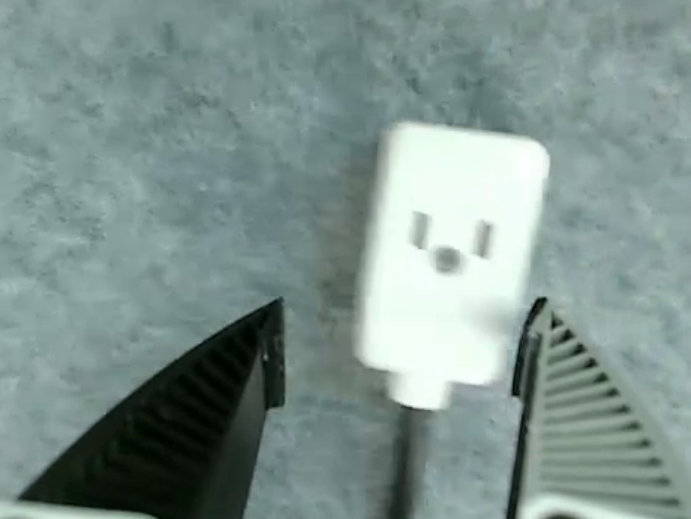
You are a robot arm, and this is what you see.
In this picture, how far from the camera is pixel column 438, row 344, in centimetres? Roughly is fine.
12 cm.
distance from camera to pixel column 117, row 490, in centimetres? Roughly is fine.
I'd estimate 8 cm.
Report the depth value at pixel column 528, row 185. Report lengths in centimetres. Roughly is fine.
The camera is 12 cm from pixel column 528, row 185.
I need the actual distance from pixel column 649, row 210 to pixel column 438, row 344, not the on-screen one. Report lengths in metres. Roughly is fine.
I'd say 0.05 m.
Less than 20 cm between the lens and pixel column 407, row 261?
Yes.
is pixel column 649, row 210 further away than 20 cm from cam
No.
